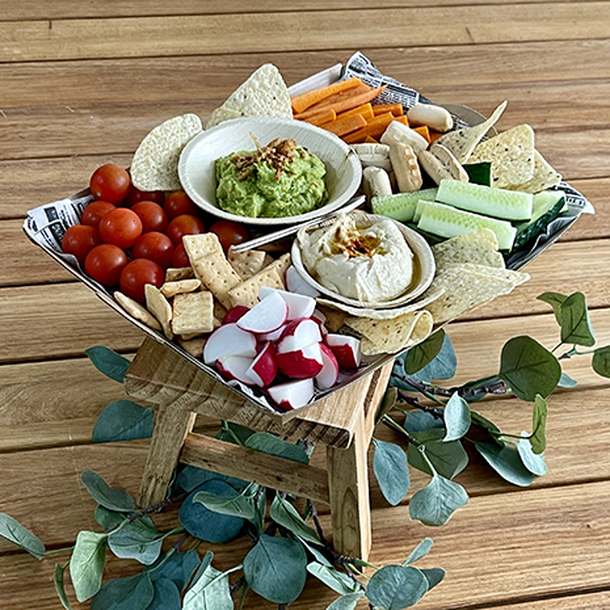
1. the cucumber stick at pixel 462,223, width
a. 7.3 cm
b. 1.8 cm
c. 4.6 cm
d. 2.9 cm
b
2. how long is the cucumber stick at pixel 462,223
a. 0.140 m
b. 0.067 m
b
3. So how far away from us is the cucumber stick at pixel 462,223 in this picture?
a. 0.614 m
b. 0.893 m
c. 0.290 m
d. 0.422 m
b
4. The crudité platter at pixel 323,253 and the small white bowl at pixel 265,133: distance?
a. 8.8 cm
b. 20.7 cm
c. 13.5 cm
c
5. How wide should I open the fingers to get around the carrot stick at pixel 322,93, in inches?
0.3 in
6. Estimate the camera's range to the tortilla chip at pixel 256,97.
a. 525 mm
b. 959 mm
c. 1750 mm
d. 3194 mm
b
